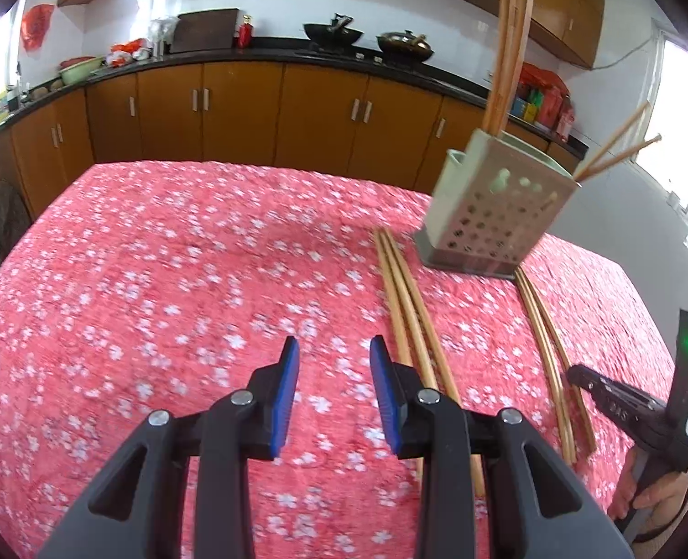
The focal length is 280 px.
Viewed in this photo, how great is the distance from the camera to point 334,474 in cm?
12.9

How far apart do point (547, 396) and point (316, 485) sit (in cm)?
20.8

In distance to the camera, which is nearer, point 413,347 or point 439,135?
point 413,347

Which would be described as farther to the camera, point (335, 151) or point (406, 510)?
point (335, 151)

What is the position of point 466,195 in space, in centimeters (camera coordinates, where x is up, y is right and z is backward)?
(6.9, 10.2, -21.1)

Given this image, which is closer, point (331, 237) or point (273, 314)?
point (273, 314)

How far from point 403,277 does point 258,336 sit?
138 millimetres

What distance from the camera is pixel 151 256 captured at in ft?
0.669

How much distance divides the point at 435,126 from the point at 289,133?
2.353 ft

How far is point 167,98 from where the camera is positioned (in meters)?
0.924

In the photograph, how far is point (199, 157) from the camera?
1.192m

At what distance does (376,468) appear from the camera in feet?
0.443

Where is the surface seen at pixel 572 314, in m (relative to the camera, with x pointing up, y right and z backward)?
(-0.047, 0.303, -0.278)

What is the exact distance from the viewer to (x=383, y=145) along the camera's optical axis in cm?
126.5

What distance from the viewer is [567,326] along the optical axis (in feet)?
0.845

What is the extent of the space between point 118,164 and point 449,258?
47.8 cm

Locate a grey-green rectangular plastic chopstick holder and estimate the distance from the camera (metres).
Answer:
[495,216], 0.226 metres

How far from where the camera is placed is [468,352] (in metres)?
0.206
